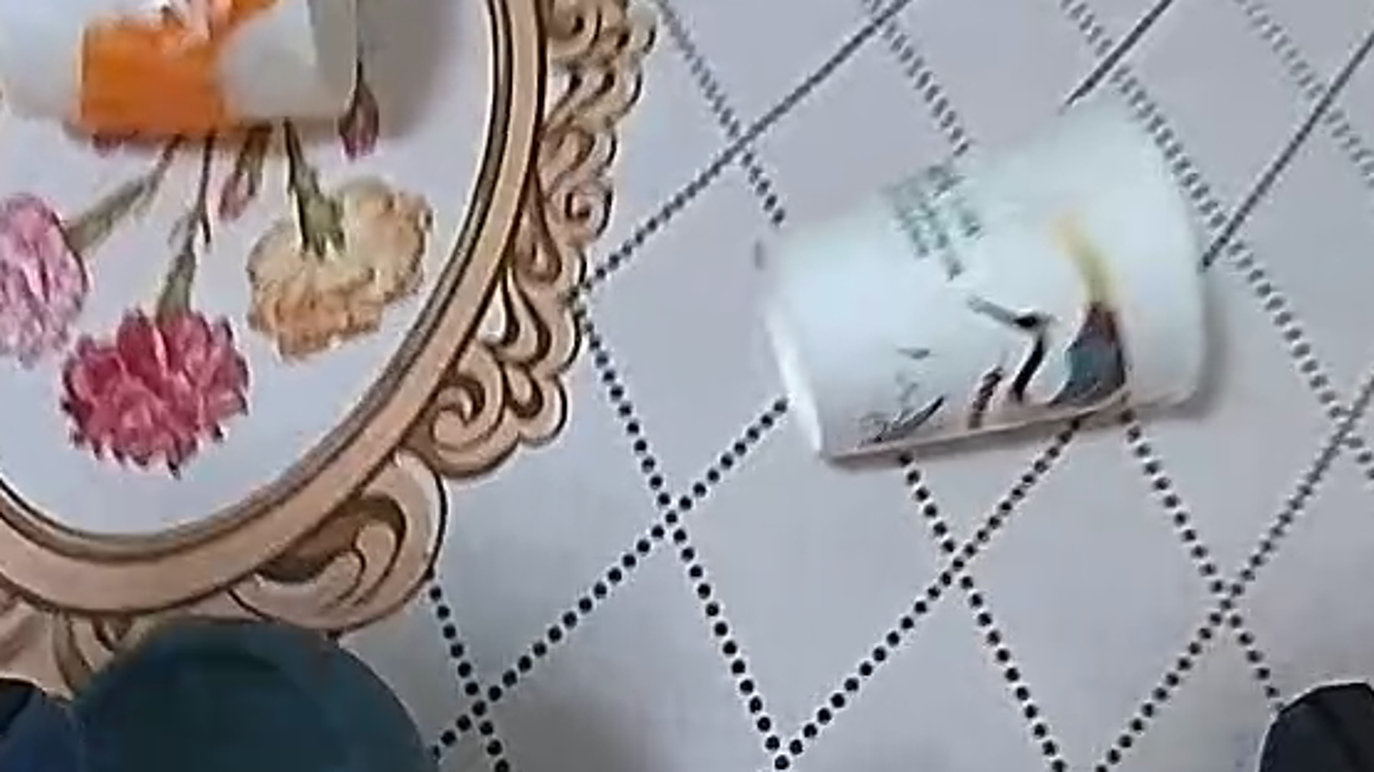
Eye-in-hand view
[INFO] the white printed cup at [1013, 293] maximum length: 8.7 cm.
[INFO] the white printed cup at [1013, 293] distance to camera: 28.1 cm.
